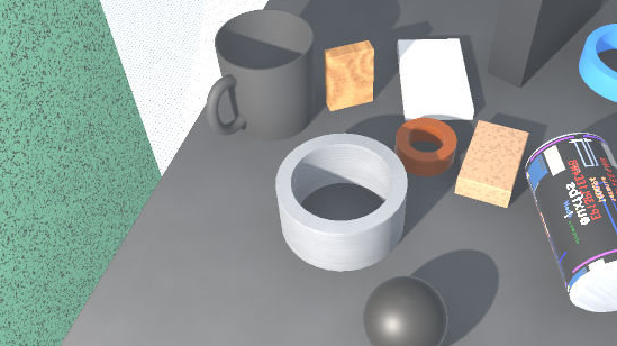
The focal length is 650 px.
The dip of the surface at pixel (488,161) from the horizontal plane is 0 degrees.
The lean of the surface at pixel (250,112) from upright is 3 degrees.
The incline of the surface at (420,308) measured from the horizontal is 23 degrees.
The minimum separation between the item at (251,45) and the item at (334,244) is 50 mm.
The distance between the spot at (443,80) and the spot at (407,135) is 87 mm.
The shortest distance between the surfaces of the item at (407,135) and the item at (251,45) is 81 mm.
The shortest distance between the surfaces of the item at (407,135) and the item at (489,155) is 11 mm.
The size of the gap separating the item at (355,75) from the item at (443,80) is 28 mm.
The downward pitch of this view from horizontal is 49 degrees.
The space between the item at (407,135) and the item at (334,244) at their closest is 25 mm.
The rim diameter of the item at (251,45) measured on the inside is 79 mm.
